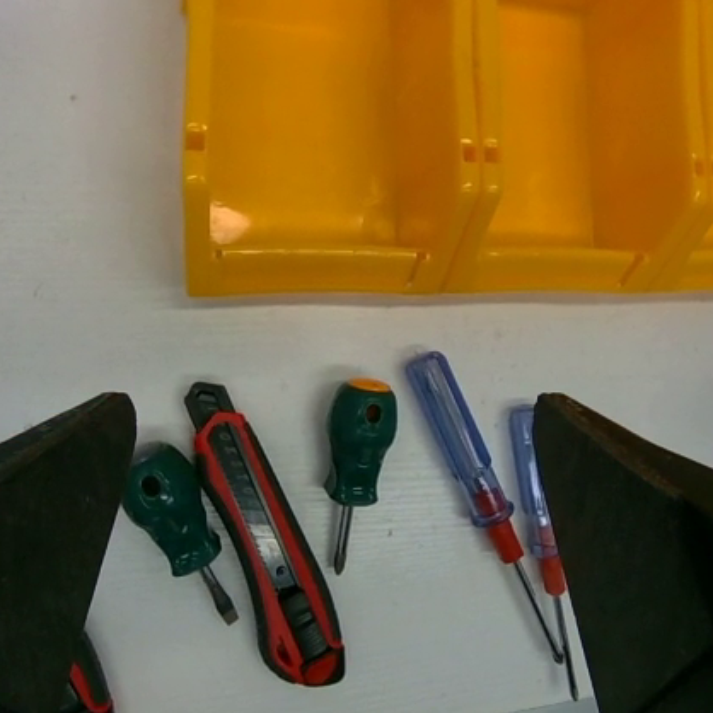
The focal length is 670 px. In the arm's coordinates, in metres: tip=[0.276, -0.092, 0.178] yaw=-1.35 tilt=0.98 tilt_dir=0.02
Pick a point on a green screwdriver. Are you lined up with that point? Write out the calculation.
Green screwdriver: pixel (362, 425)
Where the gripper would land if it went straight down: (238, 391)
Offset right in the picture ~ 0.054 m
Offset up in the picture ~ -0.015 m
Picture right, in the arm's axes = (cos(yaw), sin(yaw)) = (cos(-1.35), sin(-1.35)) = (0.219, -0.976)
Picture up, in the arm's axes = (-sin(yaw), cos(yaw)) = (0.976, 0.219)
Move = offset right * picture right + offset up * picture up = 0.054 * (0.219, -0.976) + (-0.015) * (0.976, 0.219) = (-0.003, -0.056) m
New position = tip + move = (0.276, -0.092) + (-0.003, -0.056) = (0.273, -0.148) m
Length of the move = sqrt((-0.003)**2 + (-0.056)**2) = 0.056 m
Lined up (within 0.02 m)? 0.056 >= 0.02, so no
